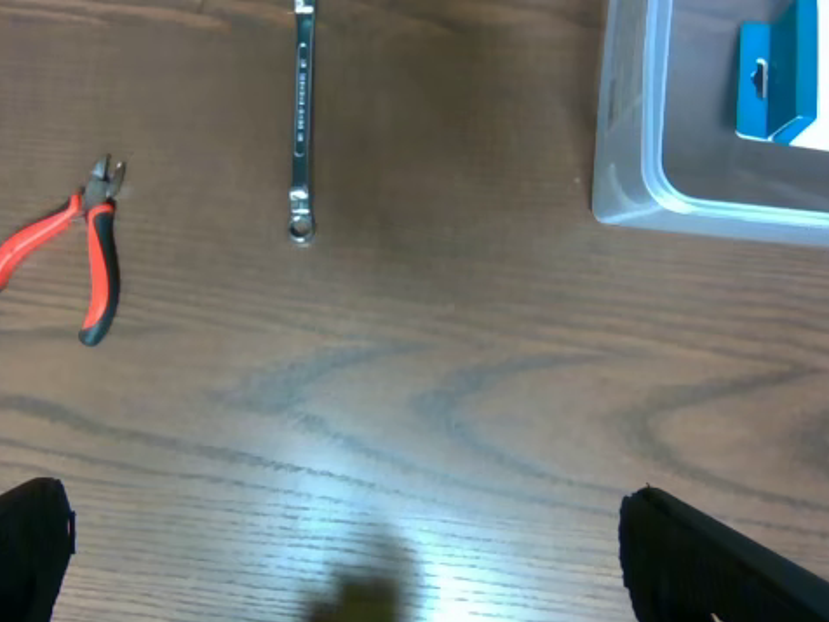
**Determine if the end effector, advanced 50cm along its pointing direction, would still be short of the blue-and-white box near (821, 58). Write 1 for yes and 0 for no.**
0

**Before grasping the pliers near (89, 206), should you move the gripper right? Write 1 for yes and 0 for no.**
0

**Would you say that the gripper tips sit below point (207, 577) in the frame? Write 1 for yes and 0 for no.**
0

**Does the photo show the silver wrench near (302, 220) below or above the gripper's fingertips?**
above

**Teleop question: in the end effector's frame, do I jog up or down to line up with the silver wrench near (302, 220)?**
down

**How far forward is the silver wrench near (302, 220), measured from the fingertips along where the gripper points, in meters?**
0.25m

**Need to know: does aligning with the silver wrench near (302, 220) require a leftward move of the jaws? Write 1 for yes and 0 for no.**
1

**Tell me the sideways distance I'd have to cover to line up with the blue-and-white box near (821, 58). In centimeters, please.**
right 23cm

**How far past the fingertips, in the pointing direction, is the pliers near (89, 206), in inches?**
10in

